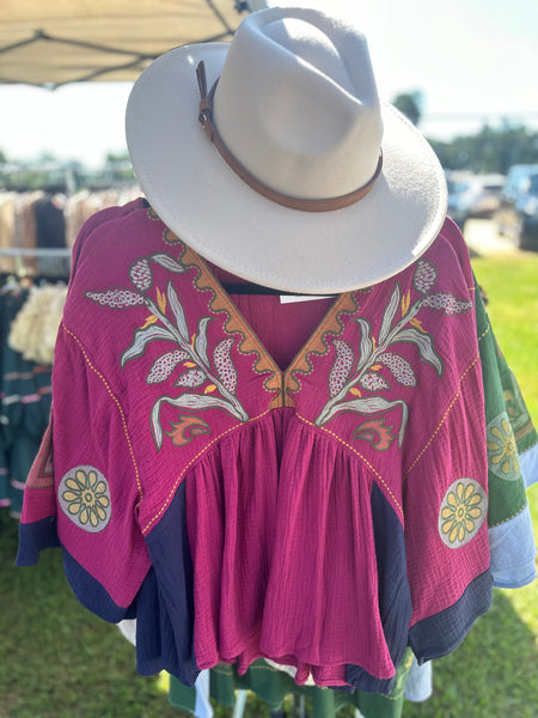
Please estimate how far the white wide-brim hat located at x=286, y=152 lies from the hat brim located at x=264, y=220. I need it in m. Round it.
0.08 m.
Need depth of the hanging garment located at x=266, y=464 from the camera. I need it in m. Round it.
1.00 m.
Can you tell how far the hat brim located at x=264, y=220 is from the camera? I need it in m. Round it.
0.89 m.
